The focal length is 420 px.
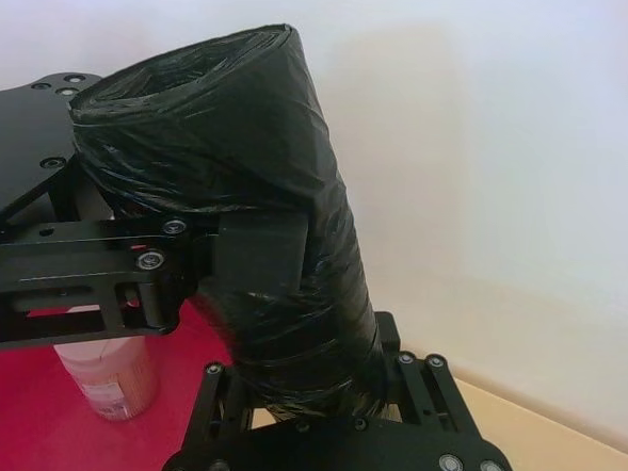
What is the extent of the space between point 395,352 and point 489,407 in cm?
13.5

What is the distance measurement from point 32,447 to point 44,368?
0.189 ft

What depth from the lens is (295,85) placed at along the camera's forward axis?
0.084 meters

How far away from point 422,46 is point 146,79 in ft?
0.386

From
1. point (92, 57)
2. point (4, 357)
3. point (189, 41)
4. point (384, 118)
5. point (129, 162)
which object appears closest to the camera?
point (129, 162)

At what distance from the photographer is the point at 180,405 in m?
0.303

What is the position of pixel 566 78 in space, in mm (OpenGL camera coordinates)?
(91, 57, -152)

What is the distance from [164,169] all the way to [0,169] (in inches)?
1.80

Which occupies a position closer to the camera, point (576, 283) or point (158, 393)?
point (576, 283)

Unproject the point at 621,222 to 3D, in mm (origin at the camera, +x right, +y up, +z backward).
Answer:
(124, 5, -172)

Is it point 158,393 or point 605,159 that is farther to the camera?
point 158,393

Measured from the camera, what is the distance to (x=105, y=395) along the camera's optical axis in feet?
0.873

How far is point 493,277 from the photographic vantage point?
214mm

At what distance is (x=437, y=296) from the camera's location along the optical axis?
23.8 centimetres

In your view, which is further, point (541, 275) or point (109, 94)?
point (541, 275)

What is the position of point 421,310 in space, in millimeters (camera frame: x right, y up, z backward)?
(63, -44, -250)

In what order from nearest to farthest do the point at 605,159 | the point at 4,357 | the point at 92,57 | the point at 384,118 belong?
the point at 605,159
the point at 384,118
the point at 92,57
the point at 4,357

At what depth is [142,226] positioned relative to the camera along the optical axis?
3.41 inches

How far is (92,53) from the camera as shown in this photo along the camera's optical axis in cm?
25.0

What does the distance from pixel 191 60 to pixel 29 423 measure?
1.021 feet

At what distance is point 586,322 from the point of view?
20.4 cm

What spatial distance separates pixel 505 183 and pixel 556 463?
6.40 inches

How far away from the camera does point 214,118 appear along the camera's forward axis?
0.252 feet
